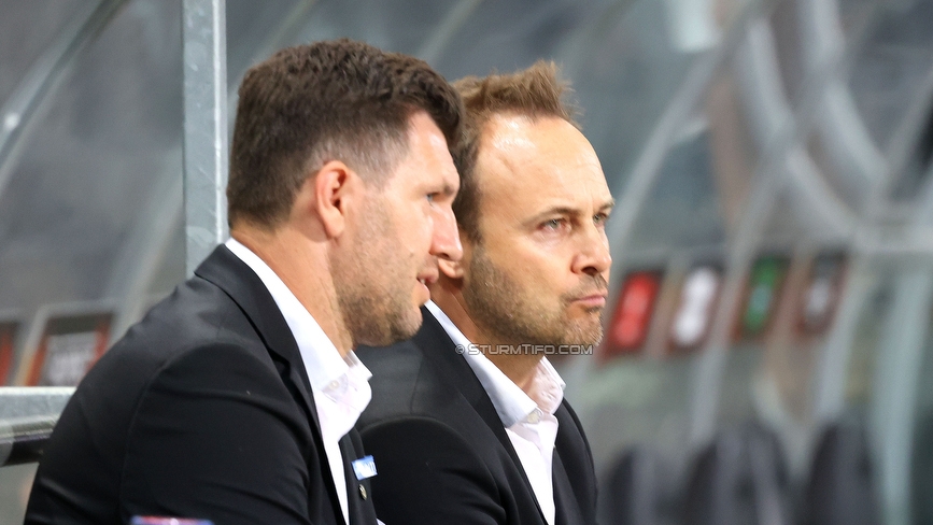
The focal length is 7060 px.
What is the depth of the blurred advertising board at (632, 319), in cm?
1298.9
